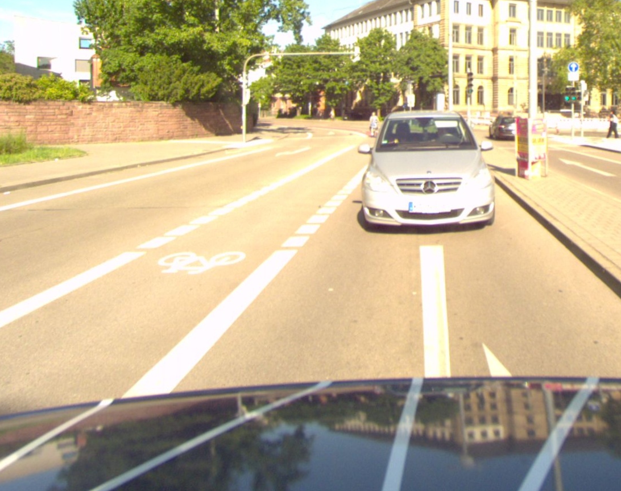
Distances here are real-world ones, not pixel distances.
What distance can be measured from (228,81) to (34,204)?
1060 inches

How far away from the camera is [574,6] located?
58569mm

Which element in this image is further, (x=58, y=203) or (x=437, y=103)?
(x=437, y=103)

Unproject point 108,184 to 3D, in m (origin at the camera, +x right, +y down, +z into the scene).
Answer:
(-5.13, -1.76, 15.11)

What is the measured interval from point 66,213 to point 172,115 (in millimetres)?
23266

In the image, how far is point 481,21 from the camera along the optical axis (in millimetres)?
70292

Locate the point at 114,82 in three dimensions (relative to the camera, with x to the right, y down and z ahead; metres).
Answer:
(-21.29, -18.29, 60.64)

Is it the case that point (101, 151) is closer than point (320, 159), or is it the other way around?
point (320, 159)

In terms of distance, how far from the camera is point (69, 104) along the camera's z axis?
27709 millimetres

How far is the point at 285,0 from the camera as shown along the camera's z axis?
3287 centimetres

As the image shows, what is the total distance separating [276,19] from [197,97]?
7757 millimetres

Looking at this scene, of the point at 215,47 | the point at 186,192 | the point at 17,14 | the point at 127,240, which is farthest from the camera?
the point at 17,14

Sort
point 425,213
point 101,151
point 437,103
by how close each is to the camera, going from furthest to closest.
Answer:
point 437,103, point 101,151, point 425,213

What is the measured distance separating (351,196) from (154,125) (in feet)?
78.1

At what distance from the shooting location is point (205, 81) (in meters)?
32.8

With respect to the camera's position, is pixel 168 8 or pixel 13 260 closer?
pixel 13 260

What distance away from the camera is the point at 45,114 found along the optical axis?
88.9ft

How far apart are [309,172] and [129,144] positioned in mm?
16979

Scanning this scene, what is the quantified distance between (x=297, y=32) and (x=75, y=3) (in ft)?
47.1

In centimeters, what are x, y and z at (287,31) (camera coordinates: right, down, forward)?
(-155, -1398, 3308)

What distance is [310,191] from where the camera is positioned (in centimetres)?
1183

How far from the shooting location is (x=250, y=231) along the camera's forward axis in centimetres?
825

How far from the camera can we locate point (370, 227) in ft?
21.6
